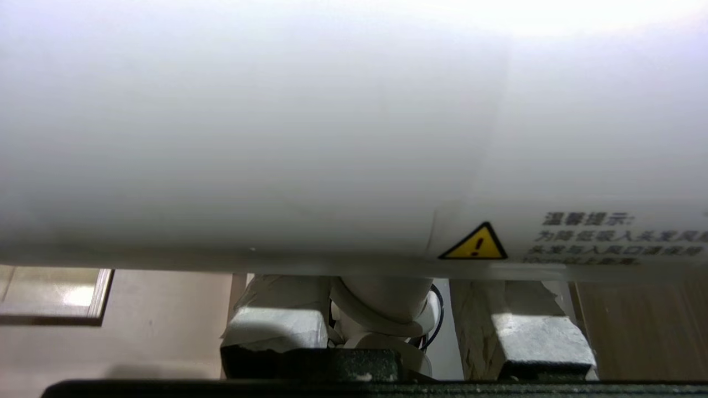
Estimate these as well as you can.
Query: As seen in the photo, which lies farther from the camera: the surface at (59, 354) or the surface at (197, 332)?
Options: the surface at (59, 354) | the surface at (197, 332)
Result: the surface at (197, 332)
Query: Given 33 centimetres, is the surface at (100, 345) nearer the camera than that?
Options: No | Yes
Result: No
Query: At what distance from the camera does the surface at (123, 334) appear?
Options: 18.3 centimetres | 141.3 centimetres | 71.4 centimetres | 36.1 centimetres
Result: 71.4 centimetres
